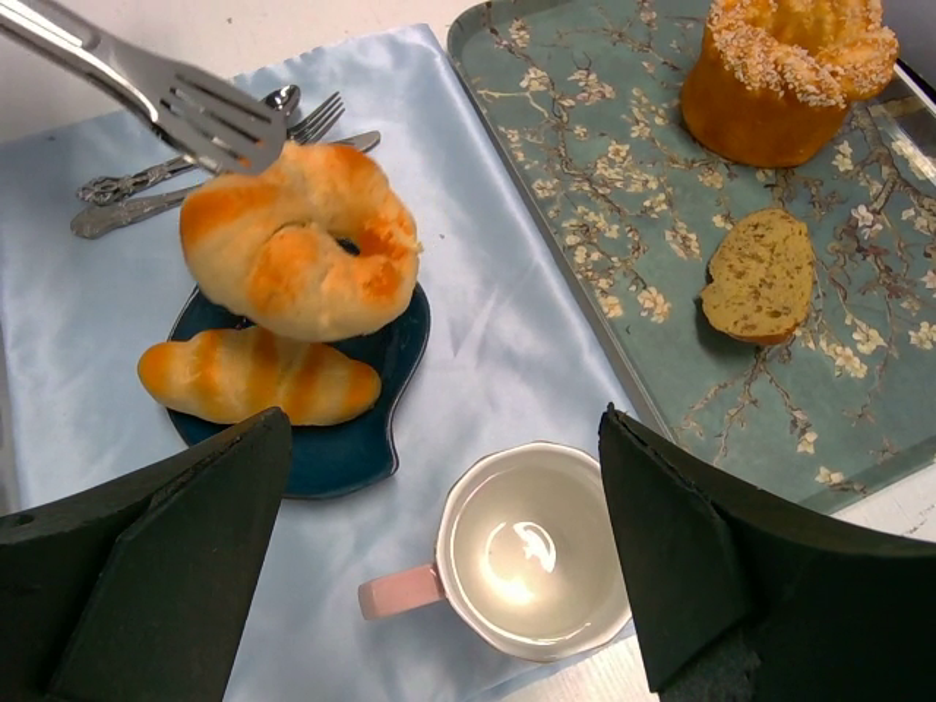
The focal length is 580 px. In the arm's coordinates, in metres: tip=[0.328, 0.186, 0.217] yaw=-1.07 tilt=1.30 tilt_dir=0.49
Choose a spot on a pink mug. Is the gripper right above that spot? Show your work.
Pink mug: pixel (524, 566)
Where the gripper would land: (447, 488)
Gap right in the image ≈ 0.042 m
Gap up in the image ≈ -0.024 m
Image right, in the arm's axes = (cos(yaw), sin(yaw)) = (cos(-1.07), sin(-1.07)) = (0.480, -0.877)
Image up, in the arm's axes = (-sin(yaw), cos(yaw)) = (0.877, 0.480)
Move = gap right * image right + gap up * image up = 0.042 * (0.480, -0.877) + (-0.024) * (0.877, 0.480) = (-0.001, -0.048) m
Goal = tip + move = (0.328, 0.186) + (-0.001, -0.048) = (0.327, 0.138) m
Length of the move = sqrt((-0.001)^2 + (-0.048)^2) = 0.048 m
Lined up (within 0.02 m)? 0.048 >= 0.02, so no
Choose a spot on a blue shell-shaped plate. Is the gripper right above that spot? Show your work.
Blue shell-shaped plate: pixel (340, 459)
Where the gripper would land: (447, 488)
Gap right in the image ≈ -0.062 m
Gap up in the image ≈ 0.032 m
Image right, in the arm's axes = (cos(yaw), sin(yaw)) = (cos(-1.07), sin(-1.07)) = (0.480, -0.877)
Image up, in the arm's axes = (-sin(yaw), cos(yaw)) = (0.877, 0.480)
Move = gap right * image right + gap up * image up = -0.062 * (0.480, -0.877) + 0.032 * (0.877, 0.480) = (-0.002, 0.070) m
Goal = tip + move = (0.328, 0.186) + (-0.002, 0.070) = (0.326, 0.256) m
Length of the move = sqrt((-0.002)^2 + 0.070^2) = 0.070 m
Lined up (within 0.02 m)? 0.070 >= 0.02, so no
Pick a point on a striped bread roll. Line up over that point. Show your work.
Striped bread roll: pixel (223, 376)
Where the gripper would land: (447, 488)
Gap right in the image ≈ -0.122 m
Gap up in the image ≈ 0.068 m
Image right, in the arm's axes = (cos(yaw), sin(yaw)) = (cos(-1.07), sin(-1.07)) = (0.480, -0.877)
Image up, in the arm's axes = (-sin(yaw), cos(yaw)) = (0.877, 0.480)
Move = gap right * image right + gap up * image up = -0.122 * (0.480, -0.877) + 0.068 * (0.877, 0.480) = (0.001, 0.140) m
Goal = tip + move = (0.328, 0.186) + (0.001, 0.140) = (0.329, 0.326) m
Length of the move = sqrt(0.001^2 + 0.140^2) = 0.140 m
Already lined up (within 0.02 m)? 0.140 >= 0.02, so no
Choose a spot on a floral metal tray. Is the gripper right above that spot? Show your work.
Floral metal tray: pixel (821, 417)
Where the gripper would land: (447, 488)
Gap right in the image ≈ 0.229 m
Gap up in the image ≈ 0.064 m
Image right, in the arm's axes = (cos(yaw), sin(yaw)) = (cos(-1.07), sin(-1.07)) = (0.480, -0.877)
Image up, in the arm's axes = (-sin(yaw), cos(yaw)) = (0.877, 0.480)
Move = gap right * image right + gap up * image up = 0.229 * (0.480, -0.877) + 0.064 * (0.877, 0.480) = (0.166, -0.170) m
Goal = tip + move = (0.328, 0.186) + (0.166, -0.170) = (0.494, 0.016) m
Length of the move = sqrt(0.166^2 + (-0.170)^2) = 0.238 m
Lined up (within 0.02 m)? 0.238 >= 0.02, so no
